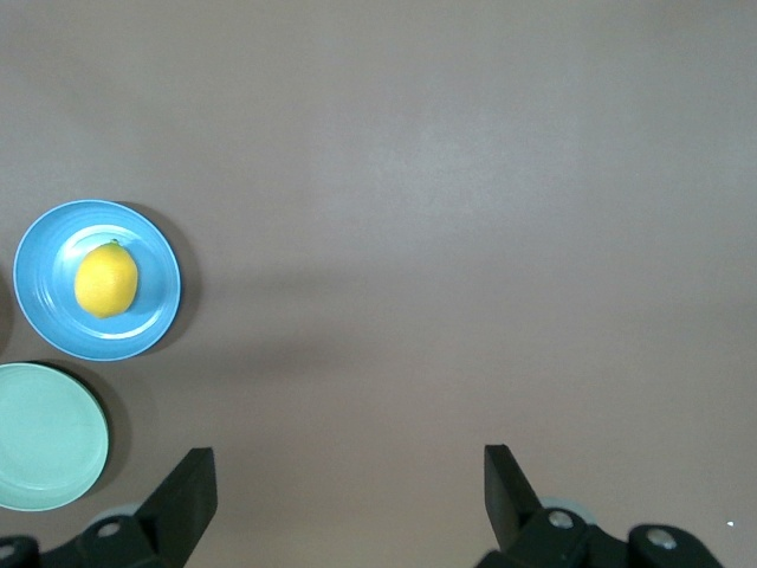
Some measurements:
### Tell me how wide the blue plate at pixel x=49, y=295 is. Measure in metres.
roughly 0.200 m

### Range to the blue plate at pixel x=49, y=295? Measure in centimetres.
roughly 56.0 cm

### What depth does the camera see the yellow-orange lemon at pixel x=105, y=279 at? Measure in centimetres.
roughly 51.2 cm

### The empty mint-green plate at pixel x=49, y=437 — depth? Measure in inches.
roughly 23.2 in

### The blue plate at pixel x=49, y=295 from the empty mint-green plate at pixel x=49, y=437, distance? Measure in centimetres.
roughly 18.9 cm

